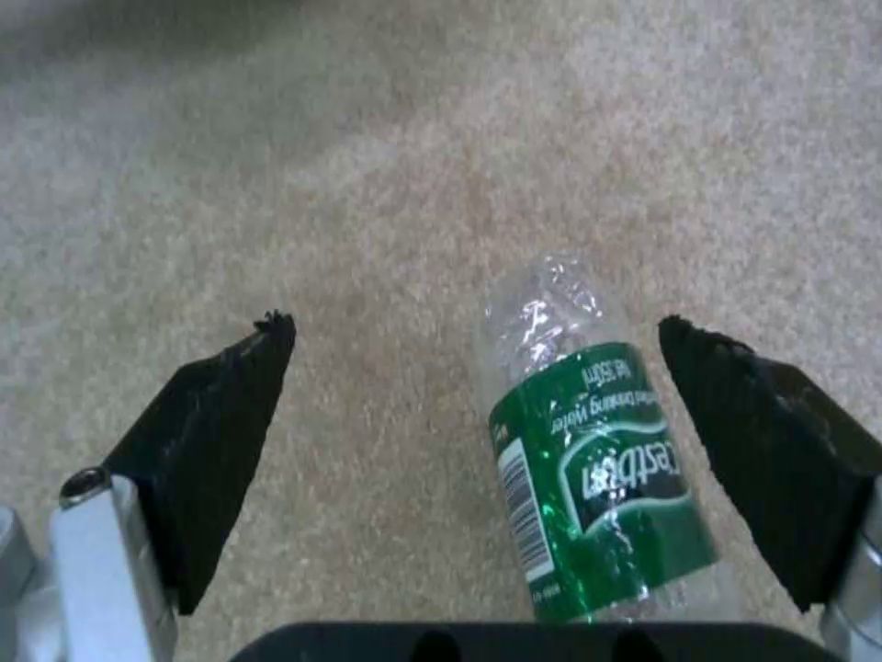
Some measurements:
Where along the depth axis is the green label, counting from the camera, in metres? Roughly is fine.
0.12
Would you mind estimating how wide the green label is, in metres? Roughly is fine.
0.05
